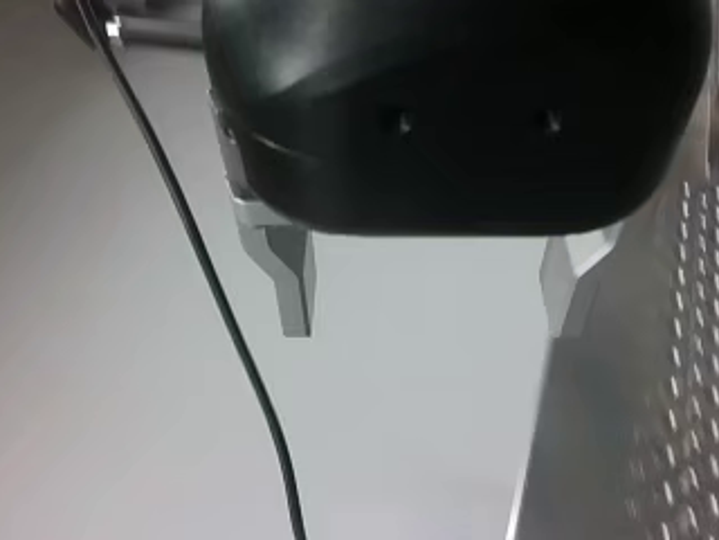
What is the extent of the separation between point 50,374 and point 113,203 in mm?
157

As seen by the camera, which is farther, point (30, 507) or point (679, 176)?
point (679, 176)

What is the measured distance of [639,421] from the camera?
339mm

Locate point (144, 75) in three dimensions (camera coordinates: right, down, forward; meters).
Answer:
(-0.202, -0.183, 0.660)

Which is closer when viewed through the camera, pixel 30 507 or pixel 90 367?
pixel 30 507

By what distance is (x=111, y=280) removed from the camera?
0.468 meters

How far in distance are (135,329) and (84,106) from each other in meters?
0.289

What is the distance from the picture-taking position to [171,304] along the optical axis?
44.6 centimetres

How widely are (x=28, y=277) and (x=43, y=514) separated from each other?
18.8 cm

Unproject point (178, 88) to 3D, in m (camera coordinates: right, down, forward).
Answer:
(-0.165, -0.165, 0.636)

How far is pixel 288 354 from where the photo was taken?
0.406 m

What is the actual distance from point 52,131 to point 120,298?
235 millimetres

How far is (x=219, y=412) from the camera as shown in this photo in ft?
1.256

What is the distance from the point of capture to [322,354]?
15.89 inches

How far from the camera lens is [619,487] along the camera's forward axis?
1.040 ft

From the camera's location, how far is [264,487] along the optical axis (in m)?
0.347

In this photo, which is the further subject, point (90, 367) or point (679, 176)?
point (679, 176)

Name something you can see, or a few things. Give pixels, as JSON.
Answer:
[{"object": "black cable", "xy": [212, 280]}]
